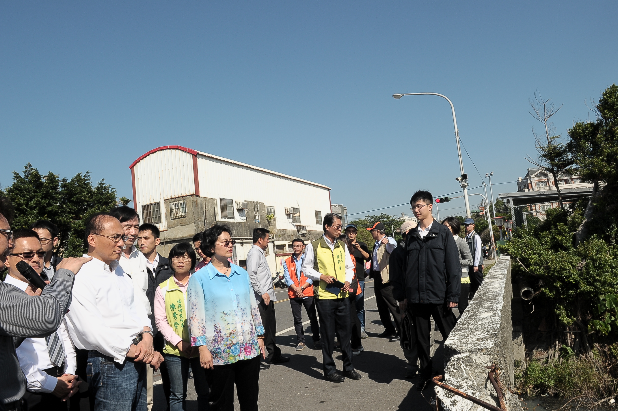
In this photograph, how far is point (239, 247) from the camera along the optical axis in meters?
33.7

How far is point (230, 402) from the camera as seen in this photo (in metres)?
3.72

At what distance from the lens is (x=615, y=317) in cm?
576

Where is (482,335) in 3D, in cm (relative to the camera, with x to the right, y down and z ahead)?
(112, 84, 293)

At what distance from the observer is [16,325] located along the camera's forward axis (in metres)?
2.15

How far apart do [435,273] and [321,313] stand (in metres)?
1.71

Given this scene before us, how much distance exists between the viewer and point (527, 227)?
7.85m

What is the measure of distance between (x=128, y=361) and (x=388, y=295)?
5.53 meters

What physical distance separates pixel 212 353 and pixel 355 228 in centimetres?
509

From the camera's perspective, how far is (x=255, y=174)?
37.8 m

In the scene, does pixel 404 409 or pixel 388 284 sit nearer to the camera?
pixel 404 409

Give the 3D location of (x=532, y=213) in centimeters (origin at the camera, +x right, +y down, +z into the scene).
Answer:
(794, 28, 1602)

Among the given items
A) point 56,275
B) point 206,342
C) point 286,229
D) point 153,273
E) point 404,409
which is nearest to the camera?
point 56,275

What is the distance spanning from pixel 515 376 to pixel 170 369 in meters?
4.25

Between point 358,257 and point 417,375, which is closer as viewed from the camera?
point 417,375

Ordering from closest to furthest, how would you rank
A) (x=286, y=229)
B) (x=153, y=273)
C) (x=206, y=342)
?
(x=206, y=342)
(x=153, y=273)
(x=286, y=229)

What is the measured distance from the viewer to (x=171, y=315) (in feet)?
14.7

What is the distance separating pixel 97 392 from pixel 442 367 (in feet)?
13.2

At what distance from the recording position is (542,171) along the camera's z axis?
362 inches

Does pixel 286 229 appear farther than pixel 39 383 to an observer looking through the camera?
Yes

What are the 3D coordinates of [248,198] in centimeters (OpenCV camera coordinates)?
(-479, -58, 3659)

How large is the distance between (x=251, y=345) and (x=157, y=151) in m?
32.0

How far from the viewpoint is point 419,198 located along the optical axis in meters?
5.26
